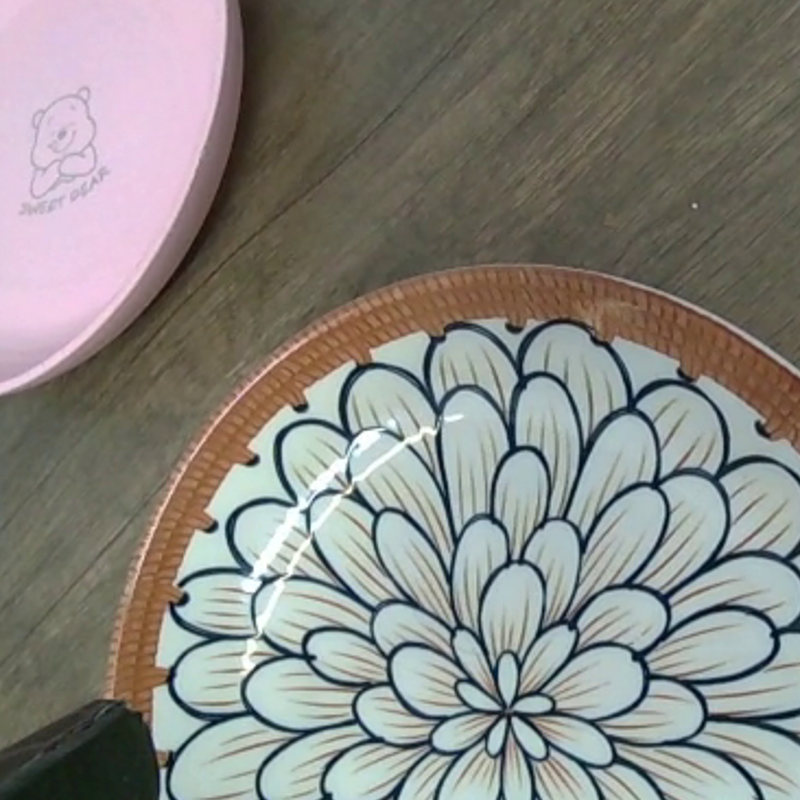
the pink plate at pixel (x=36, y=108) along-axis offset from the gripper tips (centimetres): 27
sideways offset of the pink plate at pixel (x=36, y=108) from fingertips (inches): left 7
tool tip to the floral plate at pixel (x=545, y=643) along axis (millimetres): 95
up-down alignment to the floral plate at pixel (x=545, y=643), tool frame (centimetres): down 6
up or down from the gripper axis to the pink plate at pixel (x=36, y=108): up
